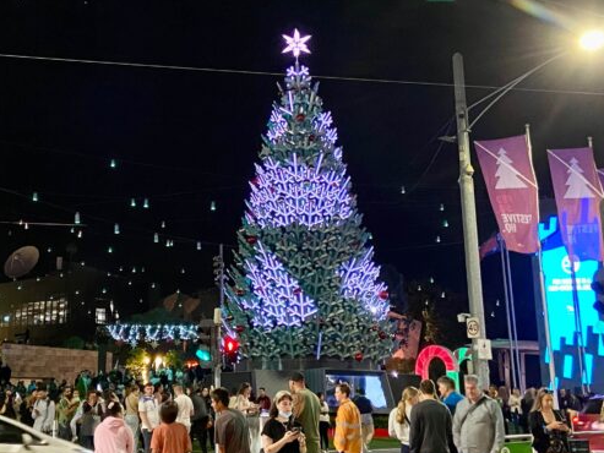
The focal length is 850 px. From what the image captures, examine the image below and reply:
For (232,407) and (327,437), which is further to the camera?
(327,437)

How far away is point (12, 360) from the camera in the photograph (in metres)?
54.0

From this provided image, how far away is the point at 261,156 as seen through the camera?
32.0 meters

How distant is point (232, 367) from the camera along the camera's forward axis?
117 feet

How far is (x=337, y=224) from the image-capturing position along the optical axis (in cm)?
3089

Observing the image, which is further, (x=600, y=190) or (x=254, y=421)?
(x=600, y=190)

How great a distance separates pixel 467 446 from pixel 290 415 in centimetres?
209

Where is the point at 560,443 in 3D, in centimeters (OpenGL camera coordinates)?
(293, -248, -1053)

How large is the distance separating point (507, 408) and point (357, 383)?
21.0ft

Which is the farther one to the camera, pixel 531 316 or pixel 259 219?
pixel 531 316

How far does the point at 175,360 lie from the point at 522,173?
4954 centimetres

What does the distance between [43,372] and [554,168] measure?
38541mm

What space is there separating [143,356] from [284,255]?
44046 millimetres

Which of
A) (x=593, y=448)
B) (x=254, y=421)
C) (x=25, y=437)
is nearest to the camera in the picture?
(x=25, y=437)

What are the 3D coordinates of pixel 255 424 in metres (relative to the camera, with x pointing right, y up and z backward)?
(-0.90, -3.64, -16.11)

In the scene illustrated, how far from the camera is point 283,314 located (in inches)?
1200

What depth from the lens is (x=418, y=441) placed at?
10575 millimetres

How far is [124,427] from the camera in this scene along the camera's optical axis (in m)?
9.25

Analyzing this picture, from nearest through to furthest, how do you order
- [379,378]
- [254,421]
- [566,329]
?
1. [254,421]
2. [379,378]
3. [566,329]

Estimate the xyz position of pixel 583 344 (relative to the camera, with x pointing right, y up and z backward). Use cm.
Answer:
(1793, -747, -5862)

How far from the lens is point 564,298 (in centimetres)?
6002

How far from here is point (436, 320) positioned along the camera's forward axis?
65.6m

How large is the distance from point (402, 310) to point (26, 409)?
49.3 metres
